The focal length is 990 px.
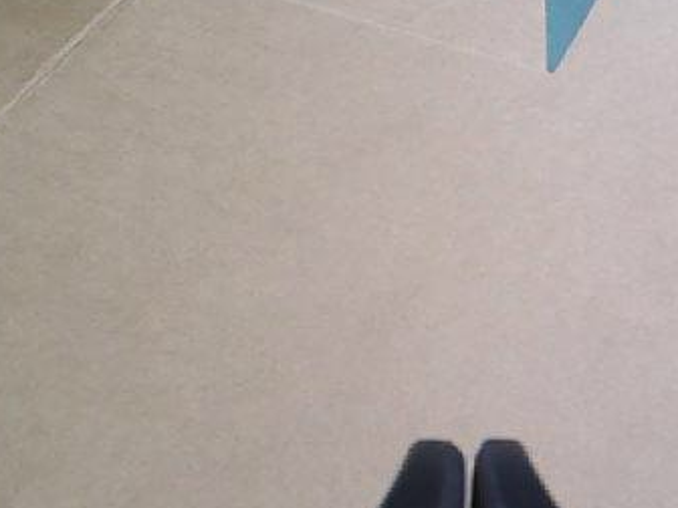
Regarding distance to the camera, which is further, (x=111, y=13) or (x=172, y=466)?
(x=111, y=13)

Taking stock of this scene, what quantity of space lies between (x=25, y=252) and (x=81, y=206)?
0.084 feet

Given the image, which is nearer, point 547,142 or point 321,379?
point 321,379

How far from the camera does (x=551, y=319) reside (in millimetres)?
326

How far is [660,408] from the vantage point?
303mm

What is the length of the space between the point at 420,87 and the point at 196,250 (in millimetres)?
119

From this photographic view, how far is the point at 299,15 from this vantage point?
43.5 cm

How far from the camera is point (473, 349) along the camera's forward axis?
318mm

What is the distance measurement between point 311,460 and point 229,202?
109 millimetres

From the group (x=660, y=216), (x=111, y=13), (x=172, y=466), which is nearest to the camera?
(x=172, y=466)

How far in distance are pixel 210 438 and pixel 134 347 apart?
0.04m

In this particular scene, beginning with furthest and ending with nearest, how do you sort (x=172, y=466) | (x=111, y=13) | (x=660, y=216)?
(x=111, y=13) → (x=660, y=216) → (x=172, y=466)

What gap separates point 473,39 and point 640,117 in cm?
8.2

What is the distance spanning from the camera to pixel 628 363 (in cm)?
31.3

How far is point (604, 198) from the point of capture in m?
0.36

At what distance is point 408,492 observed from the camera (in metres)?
0.10

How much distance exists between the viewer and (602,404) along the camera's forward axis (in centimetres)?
30.4

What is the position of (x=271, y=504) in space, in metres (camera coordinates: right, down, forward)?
(-0.019, 0.071, 0.286)

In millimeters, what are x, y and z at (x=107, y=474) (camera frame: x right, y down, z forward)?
(-65, 63, 293)

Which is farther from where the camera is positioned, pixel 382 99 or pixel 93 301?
pixel 382 99

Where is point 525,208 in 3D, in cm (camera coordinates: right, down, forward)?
(6.8, -1.7, 35.9)

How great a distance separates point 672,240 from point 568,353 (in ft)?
0.22

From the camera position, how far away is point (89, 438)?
301mm
